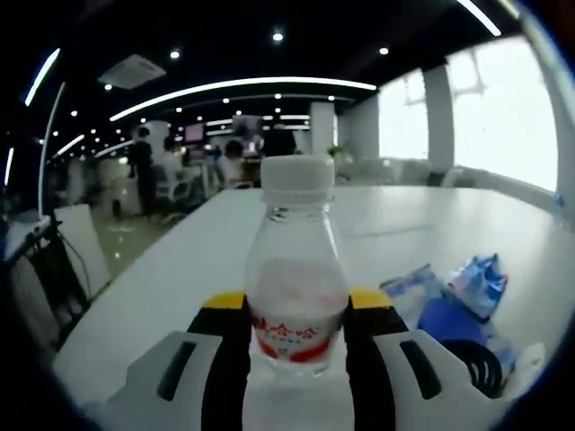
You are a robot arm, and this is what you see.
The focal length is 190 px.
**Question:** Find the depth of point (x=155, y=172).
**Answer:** approximately 223.7 centimeters

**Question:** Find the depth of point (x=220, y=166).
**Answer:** approximately 237.3 centimeters

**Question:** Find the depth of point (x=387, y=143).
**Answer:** approximately 384.5 centimeters

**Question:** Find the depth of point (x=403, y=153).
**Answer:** approximately 332.9 centimeters

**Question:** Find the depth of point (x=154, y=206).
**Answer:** approximately 256.1 centimeters

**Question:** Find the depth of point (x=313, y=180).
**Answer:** approximately 7.5 centimeters

